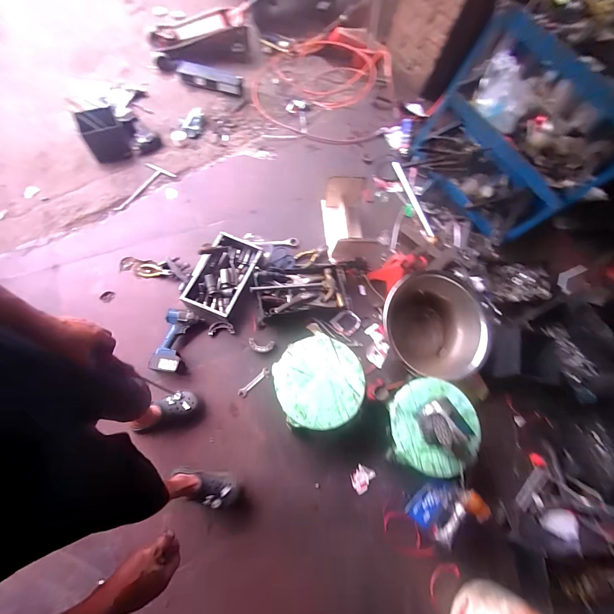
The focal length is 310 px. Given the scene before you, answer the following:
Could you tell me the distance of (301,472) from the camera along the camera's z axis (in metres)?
1.130

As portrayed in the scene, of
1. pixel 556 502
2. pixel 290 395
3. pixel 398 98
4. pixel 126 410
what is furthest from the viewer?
pixel 398 98

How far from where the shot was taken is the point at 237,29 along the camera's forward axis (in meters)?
2.049

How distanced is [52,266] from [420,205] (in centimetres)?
169.0

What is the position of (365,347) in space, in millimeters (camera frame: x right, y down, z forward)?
(245, 171, 1283)

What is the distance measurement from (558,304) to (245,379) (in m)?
1.295

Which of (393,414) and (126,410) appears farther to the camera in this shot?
(393,414)

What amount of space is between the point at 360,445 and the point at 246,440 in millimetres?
428

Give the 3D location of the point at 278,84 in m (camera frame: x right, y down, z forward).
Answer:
(-0.186, -1.460, 2.004)

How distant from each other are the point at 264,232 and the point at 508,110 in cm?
103.8

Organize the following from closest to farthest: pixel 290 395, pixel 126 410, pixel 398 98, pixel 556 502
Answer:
pixel 126 410 → pixel 290 395 → pixel 556 502 → pixel 398 98

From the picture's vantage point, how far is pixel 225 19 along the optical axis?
2072 mm

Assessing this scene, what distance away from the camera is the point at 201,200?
146.1cm

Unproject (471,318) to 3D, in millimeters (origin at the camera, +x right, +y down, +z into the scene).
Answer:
(685, 48, 1269)

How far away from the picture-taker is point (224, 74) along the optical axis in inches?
77.39

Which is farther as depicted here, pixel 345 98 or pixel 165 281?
pixel 345 98

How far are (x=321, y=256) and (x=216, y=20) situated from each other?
1.912m

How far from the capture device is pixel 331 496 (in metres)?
1.117

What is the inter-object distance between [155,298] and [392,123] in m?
1.538

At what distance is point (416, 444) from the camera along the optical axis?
1026 millimetres

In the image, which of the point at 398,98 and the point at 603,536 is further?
the point at 398,98

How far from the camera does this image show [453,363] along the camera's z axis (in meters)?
1.265

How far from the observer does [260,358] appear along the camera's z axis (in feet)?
4.005
